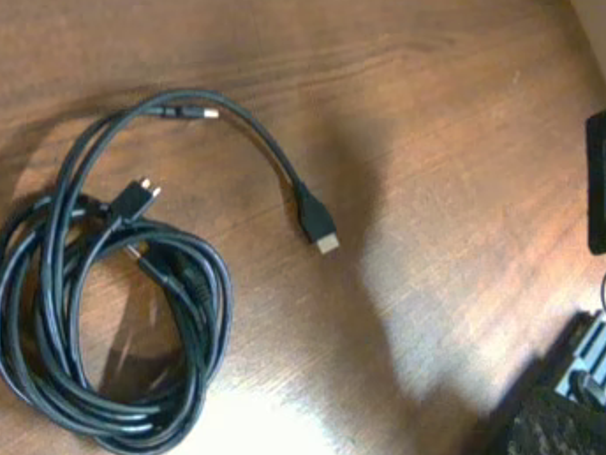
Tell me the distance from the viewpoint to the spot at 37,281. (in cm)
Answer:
25.9 cm.
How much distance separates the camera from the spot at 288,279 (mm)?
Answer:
Estimated at 385 mm.
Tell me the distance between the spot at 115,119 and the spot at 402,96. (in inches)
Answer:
Straight line: 11.7 in.
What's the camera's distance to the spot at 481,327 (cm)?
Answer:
I'd estimate 51.9 cm.
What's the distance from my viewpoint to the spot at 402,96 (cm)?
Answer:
It's about 52.2 cm away.
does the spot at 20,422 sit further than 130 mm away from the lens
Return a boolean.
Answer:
True
